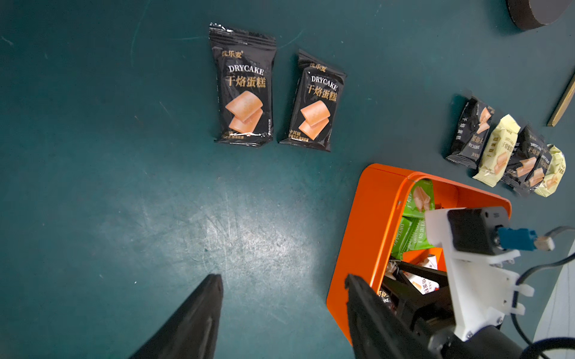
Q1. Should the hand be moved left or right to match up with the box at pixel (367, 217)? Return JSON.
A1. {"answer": "right"}

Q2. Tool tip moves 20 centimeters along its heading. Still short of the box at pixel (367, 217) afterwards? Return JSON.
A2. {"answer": false}

